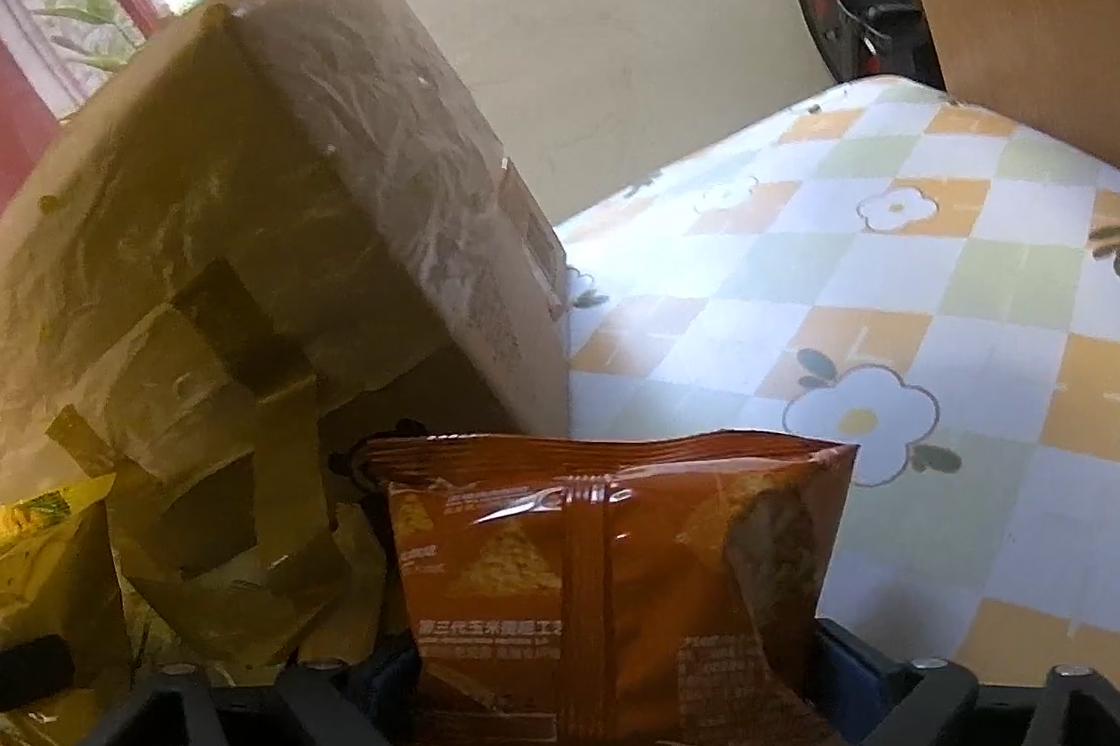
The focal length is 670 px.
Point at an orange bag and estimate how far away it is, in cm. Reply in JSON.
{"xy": [610, 605], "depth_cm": 11.1}
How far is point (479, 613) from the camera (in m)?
0.11
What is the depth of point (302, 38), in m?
0.16
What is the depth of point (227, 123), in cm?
15.0
